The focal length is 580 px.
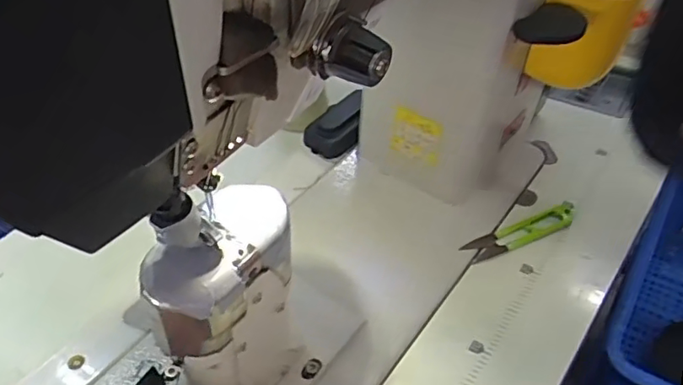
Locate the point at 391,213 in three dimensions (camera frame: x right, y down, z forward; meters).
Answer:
(0.050, 0.021, 0.577)

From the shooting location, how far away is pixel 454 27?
439mm

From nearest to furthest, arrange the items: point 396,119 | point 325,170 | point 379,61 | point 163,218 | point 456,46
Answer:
point 379,61 → point 163,218 → point 456,46 → point 396,119 → point 325,170

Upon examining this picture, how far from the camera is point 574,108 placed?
703 millimetres

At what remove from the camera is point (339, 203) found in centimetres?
58.3

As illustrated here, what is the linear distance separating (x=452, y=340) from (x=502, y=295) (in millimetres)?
69

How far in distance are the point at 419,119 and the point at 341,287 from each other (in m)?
0.169

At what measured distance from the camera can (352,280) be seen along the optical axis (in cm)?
52.3

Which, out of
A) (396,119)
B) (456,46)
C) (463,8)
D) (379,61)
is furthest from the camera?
(396,119)

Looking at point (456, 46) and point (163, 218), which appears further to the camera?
point (456, 46)

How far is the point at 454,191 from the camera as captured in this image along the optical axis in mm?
572

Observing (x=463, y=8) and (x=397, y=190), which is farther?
(x=397, y=190)

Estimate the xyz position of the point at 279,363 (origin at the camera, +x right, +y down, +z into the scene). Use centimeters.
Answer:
(-4.8, 13.1, 44.6)

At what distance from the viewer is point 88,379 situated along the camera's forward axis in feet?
1.492

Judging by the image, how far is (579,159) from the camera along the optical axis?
62.7cm

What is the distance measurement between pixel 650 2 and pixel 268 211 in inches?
13.58

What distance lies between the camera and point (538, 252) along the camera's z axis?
0.544 meters

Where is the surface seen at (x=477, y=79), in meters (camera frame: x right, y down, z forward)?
(0.126, -0.105, 0.538)

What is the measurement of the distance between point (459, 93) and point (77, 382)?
0.407 metres

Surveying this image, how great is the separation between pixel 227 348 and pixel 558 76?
0.365 m

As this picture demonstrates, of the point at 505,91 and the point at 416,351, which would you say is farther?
the point at 505,91

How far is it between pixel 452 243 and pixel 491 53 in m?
0.177

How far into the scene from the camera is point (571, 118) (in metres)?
0.691
